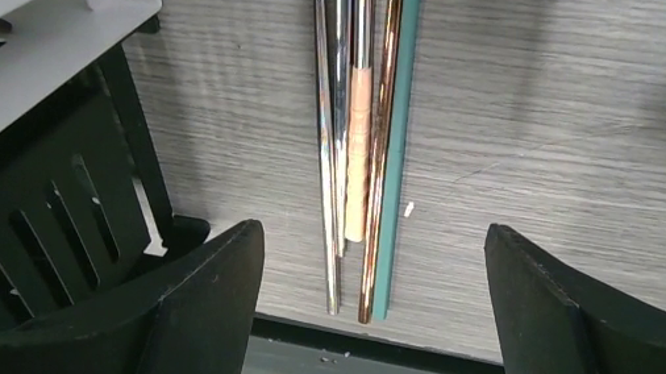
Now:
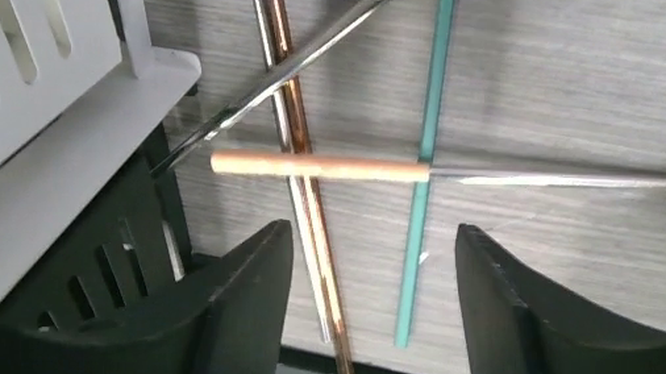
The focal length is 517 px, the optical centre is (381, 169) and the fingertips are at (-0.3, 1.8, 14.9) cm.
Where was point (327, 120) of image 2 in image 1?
[295, 51]
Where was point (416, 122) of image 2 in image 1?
[387, 45]
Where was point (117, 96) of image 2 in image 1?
[67, 25]
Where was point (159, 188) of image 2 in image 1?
[130, 141]
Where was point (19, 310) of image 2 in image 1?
out of view
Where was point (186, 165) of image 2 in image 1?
[156, 114]
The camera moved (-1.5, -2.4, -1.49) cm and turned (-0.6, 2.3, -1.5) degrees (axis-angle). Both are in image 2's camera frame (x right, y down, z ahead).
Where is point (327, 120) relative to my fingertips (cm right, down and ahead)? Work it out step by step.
Same point in image 1: (295, 51)
Lens distortion: small
With the camera's turn undone = (295, 51) rotated by (0.6, -2.3, 1.5) degrees = (277, 42)
Parallax in y = 42 - 120 = -78 px
Pixels from centre = 42 - 169 = -127 px
Depth = (focal length × move down - pixels from centre × move ahead) / parallax = (517 × (-2.4) - (-127) × (-1.49)) / (-78) = (-1240.8 - 189.23) / (-78) = -1430.03 / (-78) = 18.3 cm
Right of the camera = (x - centre x) × depth / focal length = (327 - 381) × 18.3 / 517 = -1.9 cm
Down from the camera = (y - centre y) × depth / focal length = (120 - 169) × 18.3 / 517 = -1.7 cm
Offset = (right, down, depth) - fingertips = (-1.9, -1.7, 18.3) - (-0.3, 1.8, 14.9) = (-1.6, -3.5, 3.4) cm
If I closed now, would that point be between the fingertips? no
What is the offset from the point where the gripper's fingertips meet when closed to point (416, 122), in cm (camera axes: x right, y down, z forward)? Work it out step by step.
Same point in image 1: (387, 45)
Lens distortion: small
With the camera's turn undone = (387, 45) rotated by (0.6, -2.3, 1.5) degrees = (370, 39)
Parallax in y = 39 - 122 = -83 px
Pixels from centre = 39 - 169 = -130 px
Depth = (focal length × move down - pixels from centre × move ahead) / parallax = (517 × (-2.4) - (-130) × (-1.49)) / (-83) = (-1240.8 - 193.7) / (-83) = -1434.5 / (-83) = 17.3 cm
Right of the camera = (x - centre x) × depth / focal length = (416 - 381) × 17.3 / 517 = 1.2 cm
Down from the camera = (y - centre y) × depth / focal length = (122 - 169) × 17.3 / 517 = -1.6 cm
Offset = (right, down, depth) - fingertips = (1.2, -1.6, 17.3) - (-0.3, 1.8, 14.9) = (1.5, -3.4, 2.4) cm
If I closed now, would that point be between the fingertips? no
